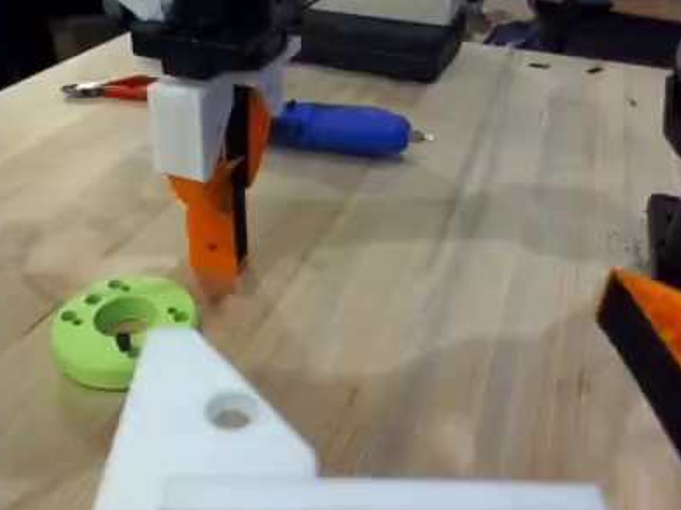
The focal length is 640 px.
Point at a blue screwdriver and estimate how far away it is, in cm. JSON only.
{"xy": [352, 130], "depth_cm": 59.8}
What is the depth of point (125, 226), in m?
0.51
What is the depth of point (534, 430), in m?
0.36
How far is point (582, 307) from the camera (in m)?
0.44
